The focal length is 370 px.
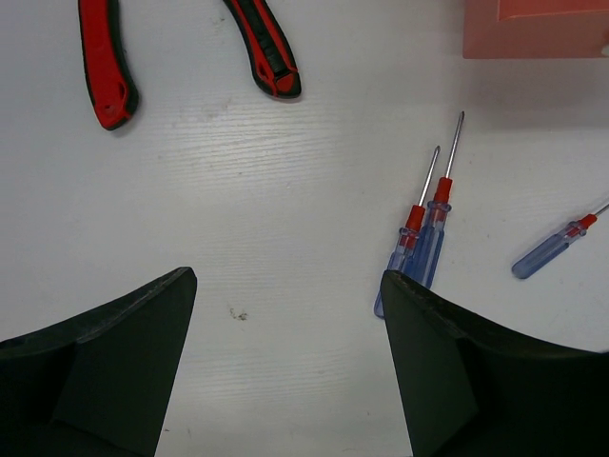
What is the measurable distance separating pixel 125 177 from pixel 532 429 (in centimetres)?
35.7

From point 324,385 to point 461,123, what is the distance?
0.869ft

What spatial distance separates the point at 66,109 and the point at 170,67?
0.107m

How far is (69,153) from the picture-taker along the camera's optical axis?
345 mm

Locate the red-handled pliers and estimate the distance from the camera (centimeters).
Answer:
(105, 67), 32.3 centimeters

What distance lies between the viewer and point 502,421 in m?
0.063

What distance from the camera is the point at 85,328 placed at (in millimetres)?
84

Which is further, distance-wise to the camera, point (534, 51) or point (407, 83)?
point (407, 83)

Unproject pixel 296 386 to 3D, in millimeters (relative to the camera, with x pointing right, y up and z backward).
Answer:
(-4, -137, -336)

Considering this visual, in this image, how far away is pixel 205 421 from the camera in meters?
0.338

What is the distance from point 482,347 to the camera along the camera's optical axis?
0.071 meters

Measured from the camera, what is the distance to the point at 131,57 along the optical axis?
0.343 meters

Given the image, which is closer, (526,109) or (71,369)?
(71,369)

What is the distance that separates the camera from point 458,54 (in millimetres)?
333

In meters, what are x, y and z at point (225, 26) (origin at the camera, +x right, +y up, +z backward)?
(-0.070, 0.193, -0.341)

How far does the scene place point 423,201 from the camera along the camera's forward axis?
0.329 metres

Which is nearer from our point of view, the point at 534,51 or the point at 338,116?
the point at 534,51

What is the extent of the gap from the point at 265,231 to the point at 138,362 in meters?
0.242
